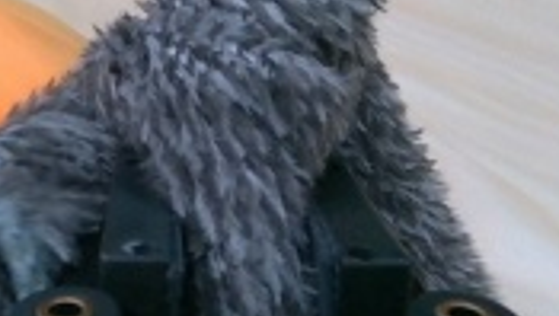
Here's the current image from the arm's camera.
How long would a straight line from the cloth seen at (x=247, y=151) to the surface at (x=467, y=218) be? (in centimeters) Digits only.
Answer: 14.5
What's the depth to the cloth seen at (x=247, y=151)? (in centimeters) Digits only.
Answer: 8.3
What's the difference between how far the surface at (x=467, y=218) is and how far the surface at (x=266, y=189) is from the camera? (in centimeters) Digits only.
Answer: 13.3
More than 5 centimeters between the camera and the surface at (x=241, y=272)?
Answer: yes
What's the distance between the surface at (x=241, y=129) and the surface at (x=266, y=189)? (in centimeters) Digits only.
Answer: 0.8
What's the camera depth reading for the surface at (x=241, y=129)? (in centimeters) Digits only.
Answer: 8.4
